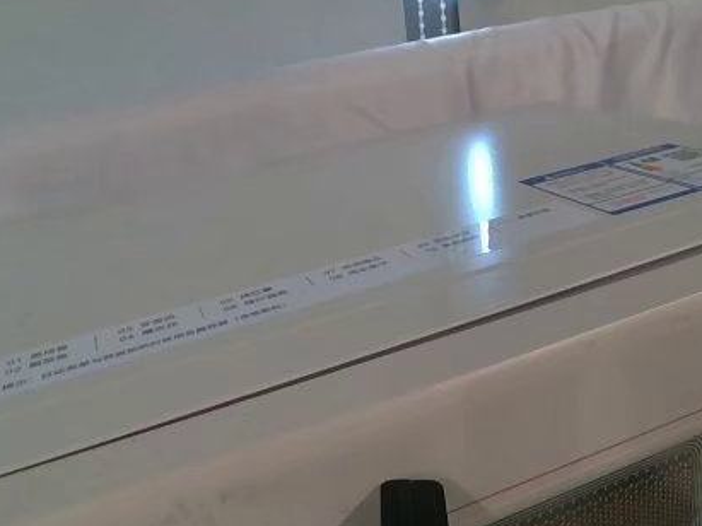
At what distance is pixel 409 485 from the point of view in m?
0.170

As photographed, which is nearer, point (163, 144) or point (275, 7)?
point (163, 144)

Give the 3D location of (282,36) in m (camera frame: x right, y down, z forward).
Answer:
(-0.069, -0.230, 0.686)

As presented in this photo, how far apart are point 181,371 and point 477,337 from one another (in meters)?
0.083

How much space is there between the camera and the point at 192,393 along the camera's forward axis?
182 mm

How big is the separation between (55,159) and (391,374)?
0.327m

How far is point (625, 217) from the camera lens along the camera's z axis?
25.0cm

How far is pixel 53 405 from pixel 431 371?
10.2cm

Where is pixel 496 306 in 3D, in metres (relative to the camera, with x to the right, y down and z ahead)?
(0.043, 0.013, 0.199)

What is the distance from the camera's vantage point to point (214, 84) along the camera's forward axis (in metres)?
0.456

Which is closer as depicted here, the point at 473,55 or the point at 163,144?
the point at 163,144

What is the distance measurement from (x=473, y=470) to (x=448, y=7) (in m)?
0.646

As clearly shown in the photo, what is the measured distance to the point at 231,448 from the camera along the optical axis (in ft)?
0.541

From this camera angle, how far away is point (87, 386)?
190mm

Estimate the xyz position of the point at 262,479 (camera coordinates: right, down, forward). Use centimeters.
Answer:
(-2.1, 5.2, 16.5)

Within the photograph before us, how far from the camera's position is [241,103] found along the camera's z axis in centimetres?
45.7

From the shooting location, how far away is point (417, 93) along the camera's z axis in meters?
0.500

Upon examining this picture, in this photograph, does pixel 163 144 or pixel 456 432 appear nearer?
pixel 456 432

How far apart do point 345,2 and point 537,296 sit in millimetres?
572

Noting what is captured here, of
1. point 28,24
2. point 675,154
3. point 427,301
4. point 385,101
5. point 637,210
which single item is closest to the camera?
point 427,301

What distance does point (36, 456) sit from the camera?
0.170m

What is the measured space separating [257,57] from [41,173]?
0.317 meters

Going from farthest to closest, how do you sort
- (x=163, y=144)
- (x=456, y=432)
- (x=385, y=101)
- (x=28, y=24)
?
(x=28, y=24), (x=385, y=101), (x=163, y=144), (x=456, y=432)
